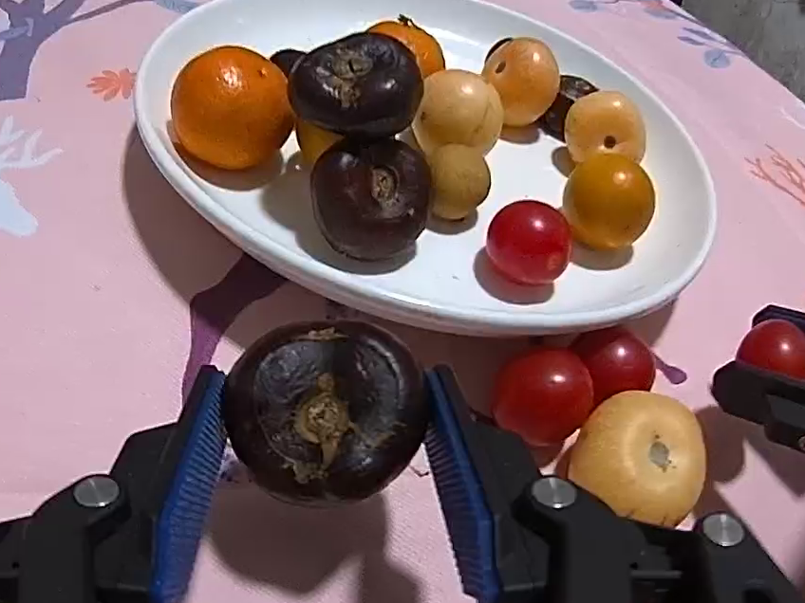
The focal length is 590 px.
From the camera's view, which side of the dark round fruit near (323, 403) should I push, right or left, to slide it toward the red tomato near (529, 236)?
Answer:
left
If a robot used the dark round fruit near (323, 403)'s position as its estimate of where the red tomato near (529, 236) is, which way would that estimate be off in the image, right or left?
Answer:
left
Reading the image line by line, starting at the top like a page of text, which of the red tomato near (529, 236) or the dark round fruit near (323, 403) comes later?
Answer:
the dark round fruit
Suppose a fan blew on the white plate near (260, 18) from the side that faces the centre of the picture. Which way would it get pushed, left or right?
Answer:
left
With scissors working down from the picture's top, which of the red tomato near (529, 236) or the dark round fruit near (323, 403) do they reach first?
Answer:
the red tomato
